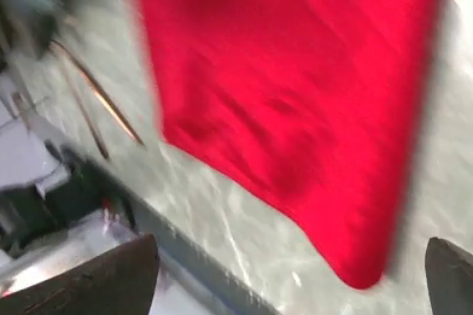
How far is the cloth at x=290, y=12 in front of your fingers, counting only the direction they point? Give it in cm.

around 13.5cm

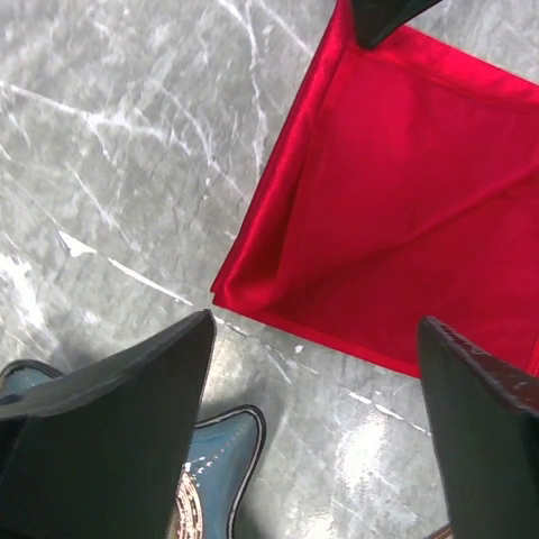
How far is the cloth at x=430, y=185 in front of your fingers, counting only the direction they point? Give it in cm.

around 16.8cm

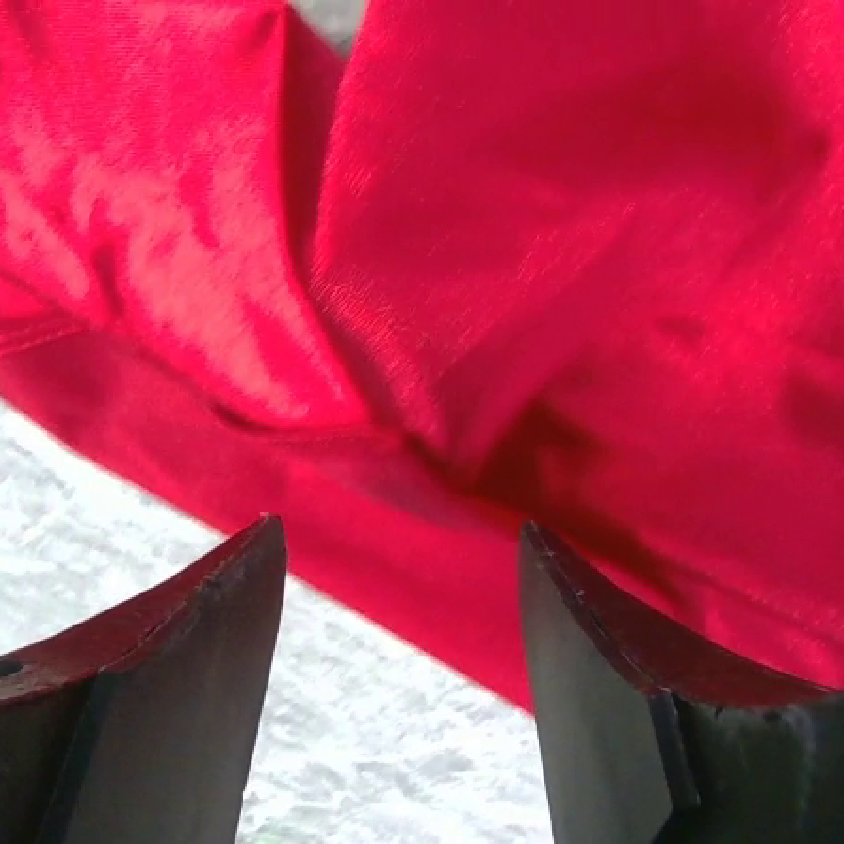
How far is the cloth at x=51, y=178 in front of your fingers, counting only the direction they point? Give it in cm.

around 8.6cm

